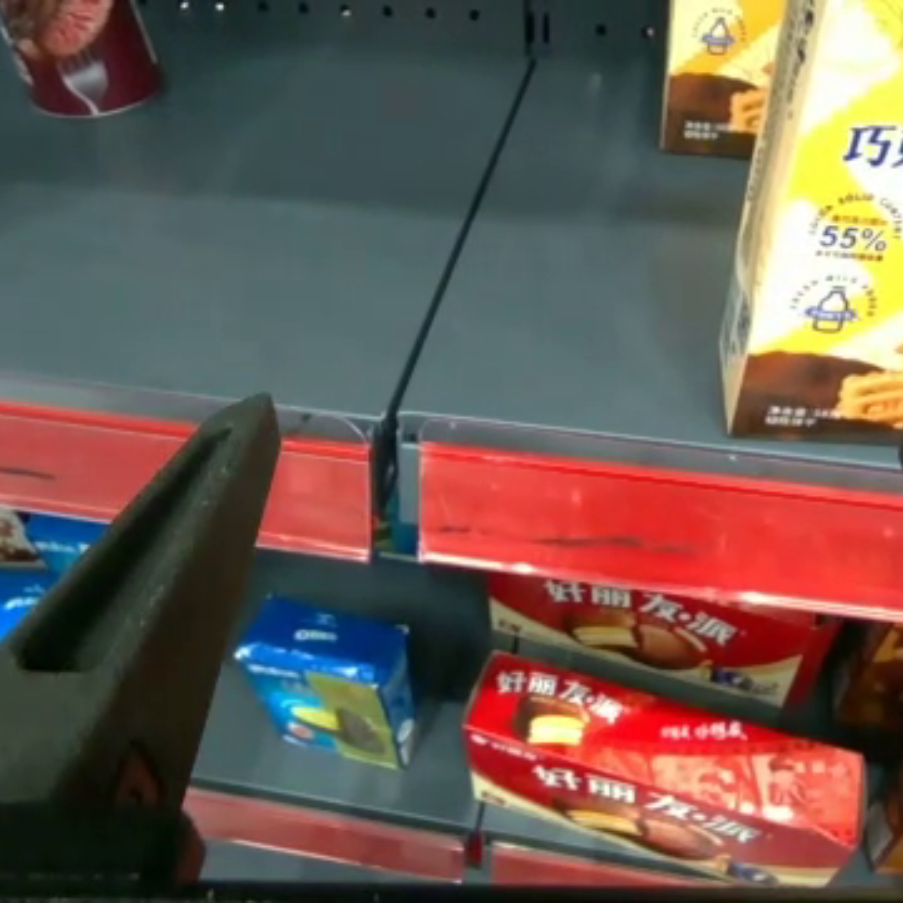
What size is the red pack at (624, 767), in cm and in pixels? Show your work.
True size ≈ 24.2 cm
Edges: (467, 722), (858, 834)
Size in pixels = √((858 − 467)² + (834 − 722)²) = 407 px
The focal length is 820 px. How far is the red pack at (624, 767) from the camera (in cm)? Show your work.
Depth = focal length × true size ÷ size in pixels = 820 × 24.2 ÷ 407 = 48.8 cm
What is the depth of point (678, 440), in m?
0.259
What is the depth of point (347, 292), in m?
0.310
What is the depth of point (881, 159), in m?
0.186
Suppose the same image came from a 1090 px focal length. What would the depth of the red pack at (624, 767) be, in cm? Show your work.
Depth = focal length × true size ÷ size in pixels = 1090 × 24.2 ÷ 407 = 64.8 cm
